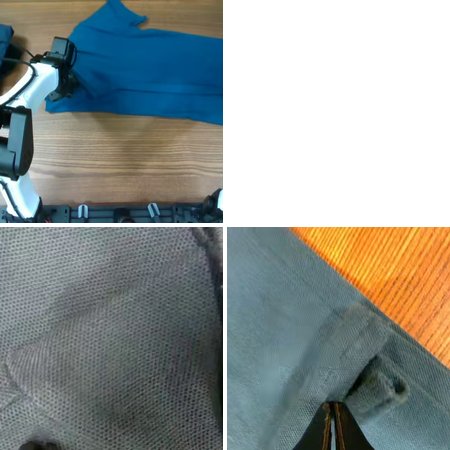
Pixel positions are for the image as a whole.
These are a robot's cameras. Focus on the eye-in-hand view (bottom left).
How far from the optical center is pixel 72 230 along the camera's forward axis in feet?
0.314

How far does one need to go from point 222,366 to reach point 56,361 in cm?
4.4

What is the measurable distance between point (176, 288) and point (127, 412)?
3.6 centimetres

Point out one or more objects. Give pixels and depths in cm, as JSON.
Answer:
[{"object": "knit fabric", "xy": [105, 339], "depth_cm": 9.3}]

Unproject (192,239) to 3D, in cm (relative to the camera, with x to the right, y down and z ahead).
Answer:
(2.1, -2.6, 9.4)

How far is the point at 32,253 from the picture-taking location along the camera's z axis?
95 mm

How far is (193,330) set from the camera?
94mm

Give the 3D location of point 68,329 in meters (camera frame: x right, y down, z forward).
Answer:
(-0.012, -0.003, 0.095)

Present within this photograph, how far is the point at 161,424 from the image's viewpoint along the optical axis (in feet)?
0.311

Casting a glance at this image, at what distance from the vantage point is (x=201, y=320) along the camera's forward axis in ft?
0.309

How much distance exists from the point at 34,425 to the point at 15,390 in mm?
11

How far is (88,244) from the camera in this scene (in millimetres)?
97

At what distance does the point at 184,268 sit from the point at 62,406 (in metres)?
0.049

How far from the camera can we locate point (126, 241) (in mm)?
97

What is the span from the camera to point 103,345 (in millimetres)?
93
